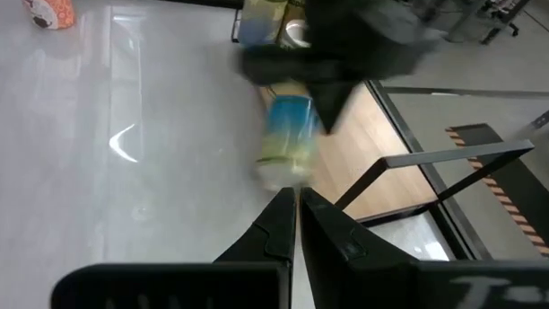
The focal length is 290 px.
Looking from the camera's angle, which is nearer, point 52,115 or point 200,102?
point 52,115

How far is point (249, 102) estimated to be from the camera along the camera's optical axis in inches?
19.06

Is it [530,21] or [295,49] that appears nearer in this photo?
[295,49]

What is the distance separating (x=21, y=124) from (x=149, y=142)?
0.149 m

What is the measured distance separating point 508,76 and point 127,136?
3.309 metres

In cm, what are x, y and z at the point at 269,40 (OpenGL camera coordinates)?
(-0.8, 18.7, -48.5)

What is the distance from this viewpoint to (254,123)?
1.510 feet

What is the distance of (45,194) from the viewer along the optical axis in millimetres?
317

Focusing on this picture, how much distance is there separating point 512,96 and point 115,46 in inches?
118.60

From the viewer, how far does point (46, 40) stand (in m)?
0.448

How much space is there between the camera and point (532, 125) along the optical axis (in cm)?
224.1

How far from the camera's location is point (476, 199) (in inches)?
64.75

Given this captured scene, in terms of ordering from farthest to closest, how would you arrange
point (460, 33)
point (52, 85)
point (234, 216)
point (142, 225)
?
point (460, 33), point (52, 85), point (234, 216), point (142, 225)

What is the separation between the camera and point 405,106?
195.7 cm

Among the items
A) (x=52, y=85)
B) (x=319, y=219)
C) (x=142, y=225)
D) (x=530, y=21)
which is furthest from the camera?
(x=530, y=21)

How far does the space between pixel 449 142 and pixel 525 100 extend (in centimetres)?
125.0

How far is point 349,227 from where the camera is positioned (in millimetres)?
74

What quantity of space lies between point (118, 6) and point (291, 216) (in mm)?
619

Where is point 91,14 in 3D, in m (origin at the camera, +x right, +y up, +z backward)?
(-0.320, 0.243, -0.511)

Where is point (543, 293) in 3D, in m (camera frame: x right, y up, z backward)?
(0.034, -0.018, -0.037)

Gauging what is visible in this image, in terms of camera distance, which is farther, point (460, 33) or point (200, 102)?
point (460, 33)

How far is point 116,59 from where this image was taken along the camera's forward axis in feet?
1.520

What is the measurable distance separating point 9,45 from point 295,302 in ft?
1.730
